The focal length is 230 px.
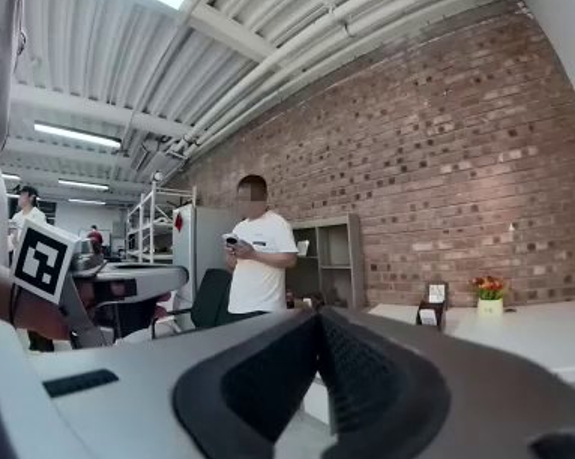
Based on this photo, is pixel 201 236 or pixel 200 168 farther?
pixel 200 168

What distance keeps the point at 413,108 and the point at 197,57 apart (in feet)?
6.84

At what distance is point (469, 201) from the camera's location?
37.88 inches

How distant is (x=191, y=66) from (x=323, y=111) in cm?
154.3

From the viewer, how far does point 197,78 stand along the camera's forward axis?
2166 millimetres

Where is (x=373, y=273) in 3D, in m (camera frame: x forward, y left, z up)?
(1.384, -0.539, -0.292)

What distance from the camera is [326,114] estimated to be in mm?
1653

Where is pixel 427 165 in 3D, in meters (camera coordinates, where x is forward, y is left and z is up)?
(1.117, -0.798, 0.355)

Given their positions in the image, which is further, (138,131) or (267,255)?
(138,131)

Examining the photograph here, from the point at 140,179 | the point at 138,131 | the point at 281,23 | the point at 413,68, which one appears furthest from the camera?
the point at 140,179

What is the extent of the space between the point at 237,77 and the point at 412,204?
2.21 meters

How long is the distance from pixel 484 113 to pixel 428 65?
0.50m

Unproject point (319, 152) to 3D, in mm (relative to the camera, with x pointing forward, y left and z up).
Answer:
(1713, -244, 612)

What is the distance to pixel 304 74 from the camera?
5.401 feet

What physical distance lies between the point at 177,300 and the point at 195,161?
237.8 cm

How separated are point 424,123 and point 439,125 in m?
0.09

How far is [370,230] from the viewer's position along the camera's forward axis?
140.0cm

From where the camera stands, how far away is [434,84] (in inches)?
40.76

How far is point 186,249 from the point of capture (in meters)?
2.01

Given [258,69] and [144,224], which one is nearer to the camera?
[258,69]

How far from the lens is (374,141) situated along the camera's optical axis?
1359 millimetres

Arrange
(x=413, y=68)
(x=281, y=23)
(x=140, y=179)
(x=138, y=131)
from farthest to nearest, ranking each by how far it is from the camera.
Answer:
1. (x=140, y=179)
2. (x=138, y=131)
3. (x=281, y=23)
4. (x=413, y=68)

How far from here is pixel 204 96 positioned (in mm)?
2483
